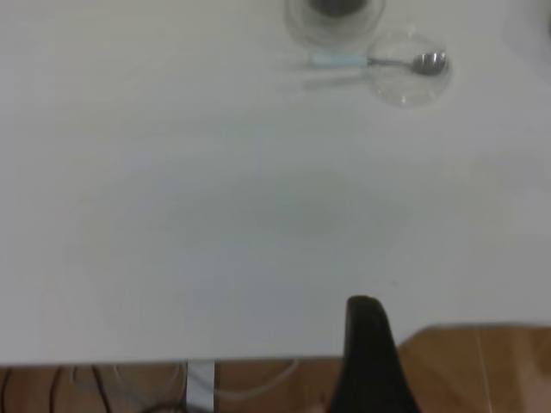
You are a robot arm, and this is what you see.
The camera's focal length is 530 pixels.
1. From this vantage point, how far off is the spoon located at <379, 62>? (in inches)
Around 21.9 in
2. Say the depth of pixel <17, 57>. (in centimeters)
Around 56.9 cm
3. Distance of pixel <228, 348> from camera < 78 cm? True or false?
True
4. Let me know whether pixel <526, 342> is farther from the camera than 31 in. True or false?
True
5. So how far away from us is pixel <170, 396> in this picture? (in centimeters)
Around 110.0 cm
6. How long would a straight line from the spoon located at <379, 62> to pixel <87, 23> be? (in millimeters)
Around 321 mm
